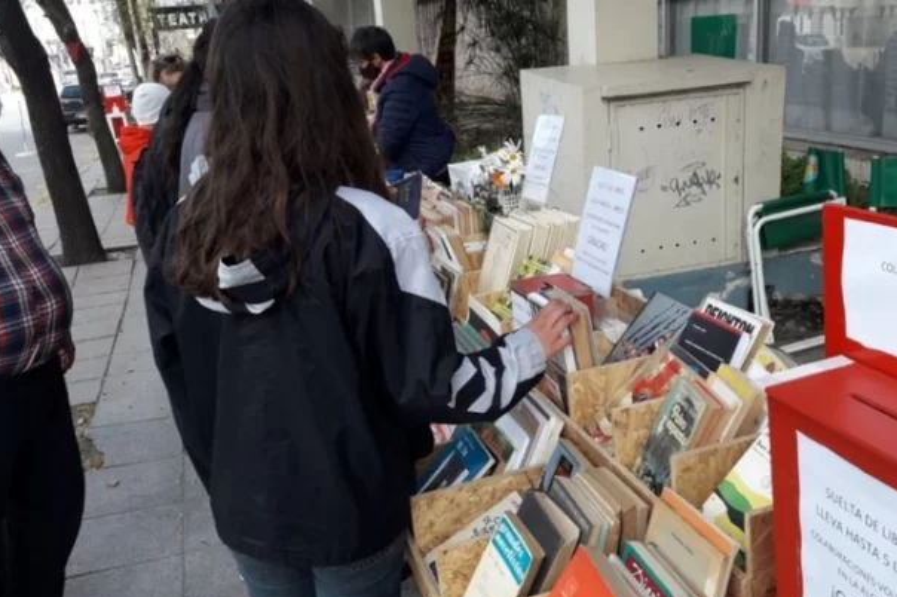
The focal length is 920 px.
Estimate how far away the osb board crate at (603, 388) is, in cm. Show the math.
Opposite edges: (643, 357), (583, 428)
Real size ≈ 20.0 cm
Size in pixels = sqrt((643 - 583)^2 + (428 - 357)^2) = 93 px
Depth = focal length * real size / size in pixels = 920 * 20.0 / 93 = 197.8 cm
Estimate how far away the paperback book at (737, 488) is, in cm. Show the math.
Opposite edges: (766, 424), (745, 569)
Real size ≈ 23.7 cm
Size in pixels = sqrt((766 - 745)^2 + (569 - 424)^2) = 147 px
Depth = focal length * real size / size in pixels = 920 * 23.7 / 147 = 148.3 cm
